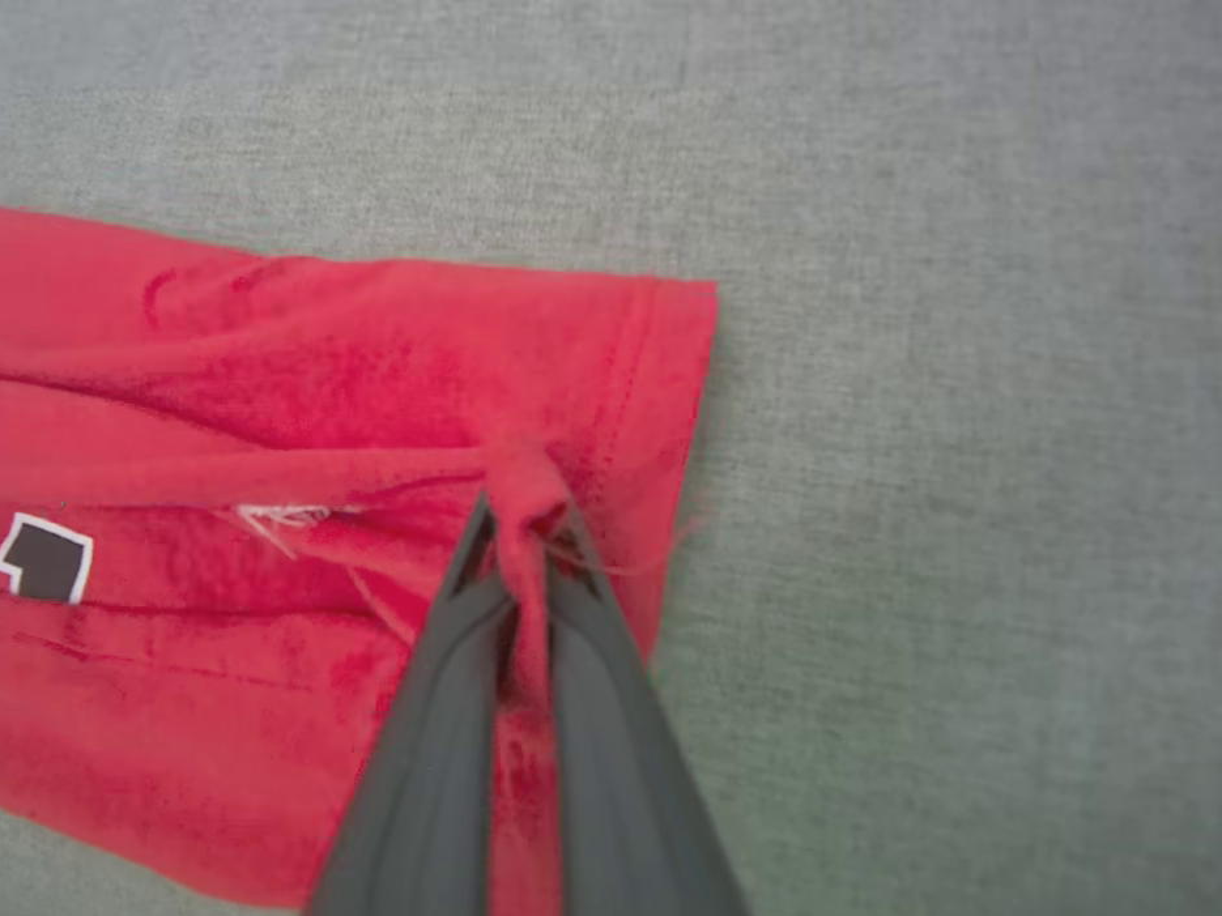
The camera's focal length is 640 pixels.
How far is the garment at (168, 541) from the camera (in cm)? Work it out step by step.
Real span ≈ 15.1 cm
Endpoints: (134, 858), (200, 246)
Span in pixels = sqrt((200 - 134)^2 + (858 - 246)^2) = 616 px
Depth = focal length * real span / span in pixels = 640 * 15.1 / 616 = 15.7 cm
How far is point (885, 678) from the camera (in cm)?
11.6
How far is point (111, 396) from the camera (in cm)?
16.5
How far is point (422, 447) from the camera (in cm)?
14.2
